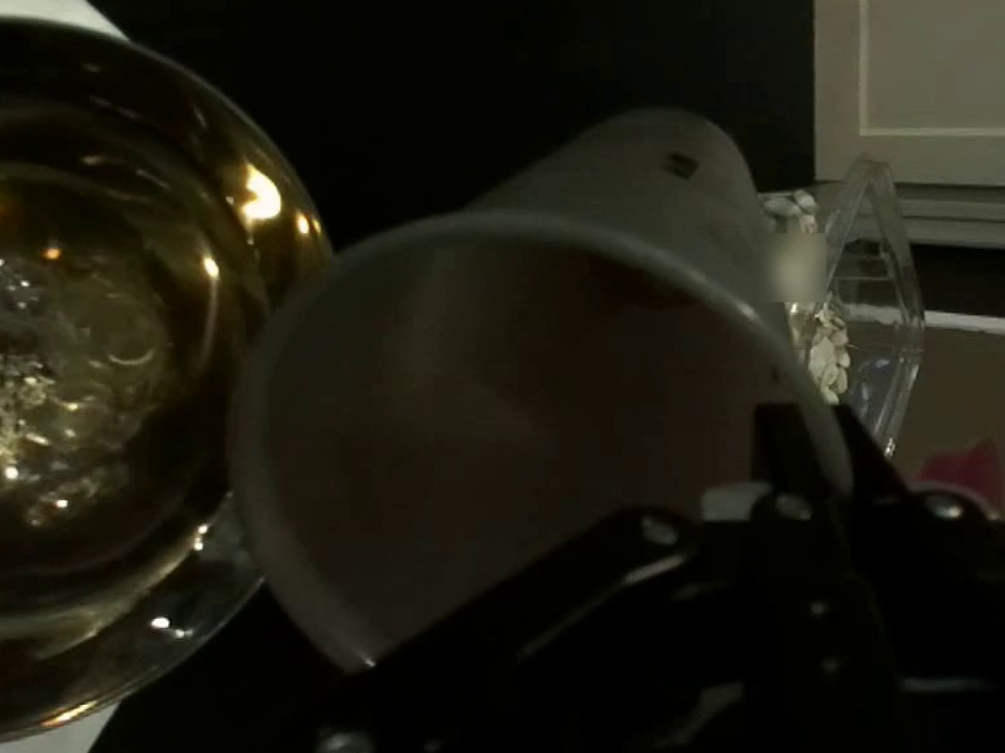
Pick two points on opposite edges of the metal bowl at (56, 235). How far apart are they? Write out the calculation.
Actual span ≈ 12.3 cm
Opposite edges: (58, 26), (58, 724)
Span in pixels = 724 - 26 = 698 px
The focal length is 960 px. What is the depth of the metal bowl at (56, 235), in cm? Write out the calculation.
Depth = focal length · actual span / span in pixels = 960 · 12.3 / 698 = 16.9 cm
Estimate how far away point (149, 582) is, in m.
0.196
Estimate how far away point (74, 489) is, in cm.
19.5
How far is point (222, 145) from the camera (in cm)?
18.2
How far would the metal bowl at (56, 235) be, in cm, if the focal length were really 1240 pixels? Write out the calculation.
Depth = focal length · actual span / span in pixels = 1240 · 12.3 / 698 = 21.9 cm
